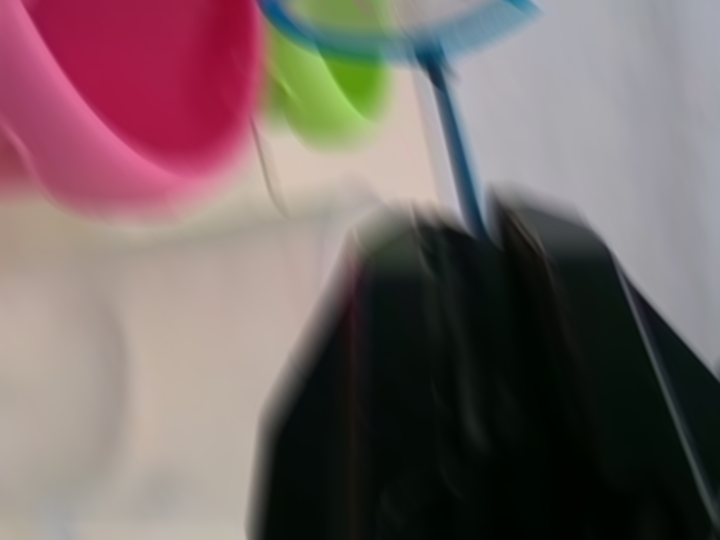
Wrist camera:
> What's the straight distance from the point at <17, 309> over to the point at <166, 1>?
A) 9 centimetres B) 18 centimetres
A) 9 centimetres
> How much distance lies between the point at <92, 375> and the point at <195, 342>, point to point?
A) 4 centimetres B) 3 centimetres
B) 3 centimetres
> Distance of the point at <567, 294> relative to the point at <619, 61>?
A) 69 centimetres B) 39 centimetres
A) 69 centimetres
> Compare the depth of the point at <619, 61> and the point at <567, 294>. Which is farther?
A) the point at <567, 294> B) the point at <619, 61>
B) the point at <619, 61>
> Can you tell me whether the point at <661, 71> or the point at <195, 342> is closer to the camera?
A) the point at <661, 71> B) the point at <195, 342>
B) the point at <195, 342>
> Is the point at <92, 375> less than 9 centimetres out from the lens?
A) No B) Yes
A) No
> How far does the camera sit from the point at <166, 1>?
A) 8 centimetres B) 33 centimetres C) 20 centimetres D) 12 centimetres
C) 20 centimetres
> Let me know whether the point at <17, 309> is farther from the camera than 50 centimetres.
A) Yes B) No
B) No
